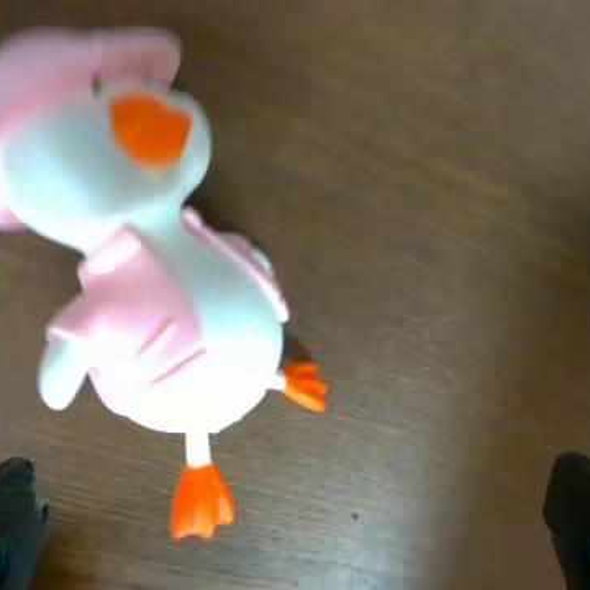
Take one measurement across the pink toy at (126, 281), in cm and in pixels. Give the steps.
Real size ≈ 12.7 cm
Edges: (21, 35), (230, 522)
Apparent size = √((230 − 21)² + (522 − 35)²) = 530 px
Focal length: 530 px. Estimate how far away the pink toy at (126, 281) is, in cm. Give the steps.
Distance = focal length × real size / apparent size = 530 × 12.7 / 530 = 12.7 cm
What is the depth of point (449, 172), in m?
0.19
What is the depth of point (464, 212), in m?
0.19
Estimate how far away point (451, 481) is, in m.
0.20
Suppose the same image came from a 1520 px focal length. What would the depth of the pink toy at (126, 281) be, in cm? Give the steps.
Distance = focal length × real size / apparent size = 1520 × 12.7 / 530 = 36.4 cm
